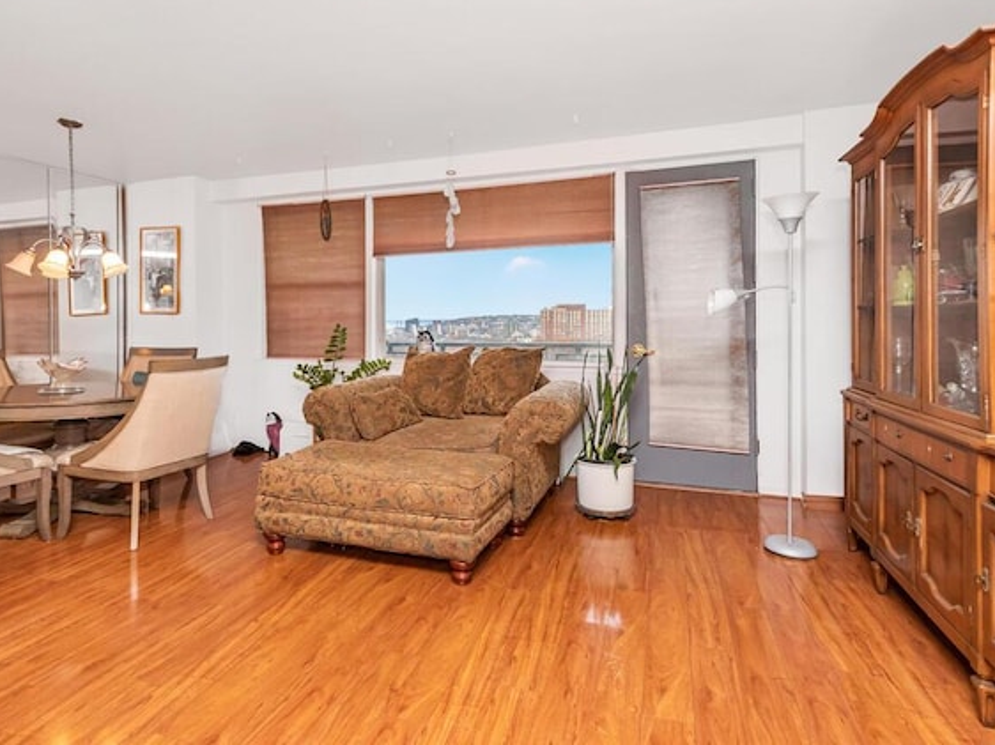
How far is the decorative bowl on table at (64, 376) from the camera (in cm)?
358.4
